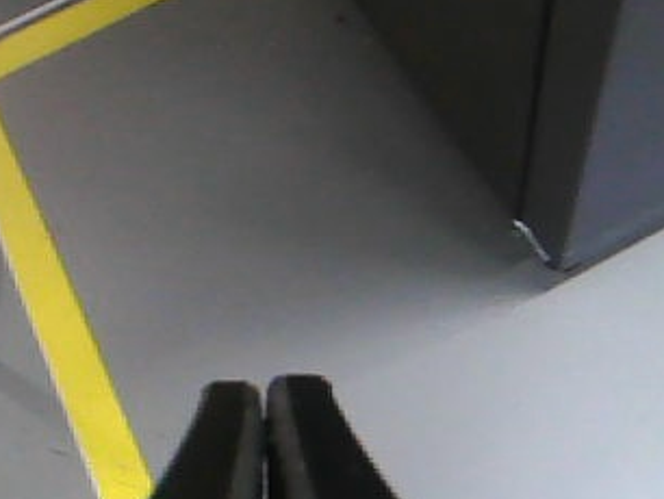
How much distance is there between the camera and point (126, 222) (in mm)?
1253

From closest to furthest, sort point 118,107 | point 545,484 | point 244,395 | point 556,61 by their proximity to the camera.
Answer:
1. point 244,395
2. point 556,61
3. point 545,484
4. point 118,107

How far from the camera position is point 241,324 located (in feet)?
3.886

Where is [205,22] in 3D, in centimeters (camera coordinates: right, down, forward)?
(-16.3, -29.0, 135.3)

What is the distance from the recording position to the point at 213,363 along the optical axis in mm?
1173

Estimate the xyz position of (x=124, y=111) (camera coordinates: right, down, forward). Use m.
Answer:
(-0.259, -0.171, 1.316)

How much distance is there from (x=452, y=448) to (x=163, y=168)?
1.534ft

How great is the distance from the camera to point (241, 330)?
3.879ft

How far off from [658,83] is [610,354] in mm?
363

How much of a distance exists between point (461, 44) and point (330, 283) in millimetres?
311

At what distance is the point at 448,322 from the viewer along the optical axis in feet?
3.793

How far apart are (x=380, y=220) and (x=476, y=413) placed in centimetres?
23.6

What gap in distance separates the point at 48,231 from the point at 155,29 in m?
0.300

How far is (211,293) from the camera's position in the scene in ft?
3.949

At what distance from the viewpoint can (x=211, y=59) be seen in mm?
1328

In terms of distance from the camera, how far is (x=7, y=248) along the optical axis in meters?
1.261

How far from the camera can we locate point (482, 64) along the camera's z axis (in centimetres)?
100.2

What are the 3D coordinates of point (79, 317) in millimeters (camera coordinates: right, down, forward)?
(-287, 78, 1213)

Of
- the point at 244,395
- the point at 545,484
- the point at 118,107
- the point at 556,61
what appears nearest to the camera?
the point at 244,395

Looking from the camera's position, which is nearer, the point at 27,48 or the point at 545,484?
the point at 545,484

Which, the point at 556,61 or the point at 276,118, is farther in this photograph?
the point at 276,118

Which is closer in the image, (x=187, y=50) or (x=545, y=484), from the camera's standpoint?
(x=545, y=484)

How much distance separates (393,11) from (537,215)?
0.281 m
